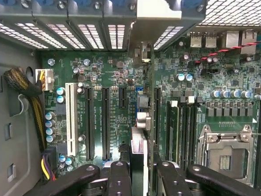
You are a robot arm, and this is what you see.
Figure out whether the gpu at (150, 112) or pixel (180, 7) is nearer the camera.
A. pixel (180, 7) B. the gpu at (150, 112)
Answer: A.
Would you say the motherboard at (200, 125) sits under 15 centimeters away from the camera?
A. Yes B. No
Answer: B.
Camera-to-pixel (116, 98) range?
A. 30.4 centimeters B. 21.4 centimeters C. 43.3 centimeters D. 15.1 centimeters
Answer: B.
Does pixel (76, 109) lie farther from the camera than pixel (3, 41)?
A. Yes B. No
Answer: A.
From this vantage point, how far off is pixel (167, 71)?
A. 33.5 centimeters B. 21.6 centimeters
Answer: B.
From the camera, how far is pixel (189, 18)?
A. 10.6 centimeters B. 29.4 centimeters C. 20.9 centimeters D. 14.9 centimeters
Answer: A.
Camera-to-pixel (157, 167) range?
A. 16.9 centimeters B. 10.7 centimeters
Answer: B.
